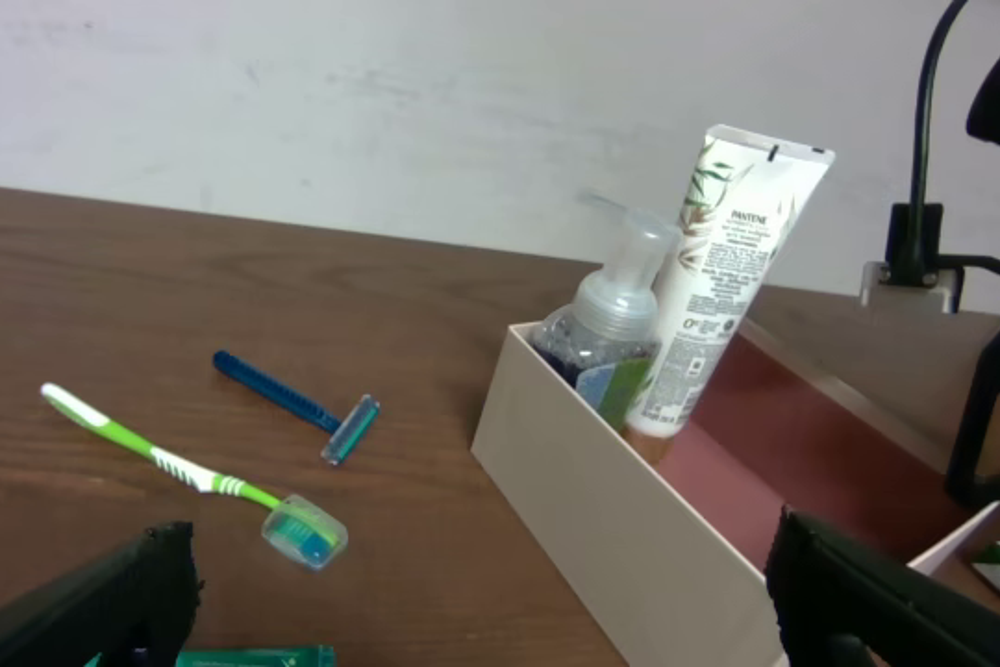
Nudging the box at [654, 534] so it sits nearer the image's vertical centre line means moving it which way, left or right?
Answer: Left.
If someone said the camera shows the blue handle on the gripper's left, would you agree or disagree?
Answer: Agree.
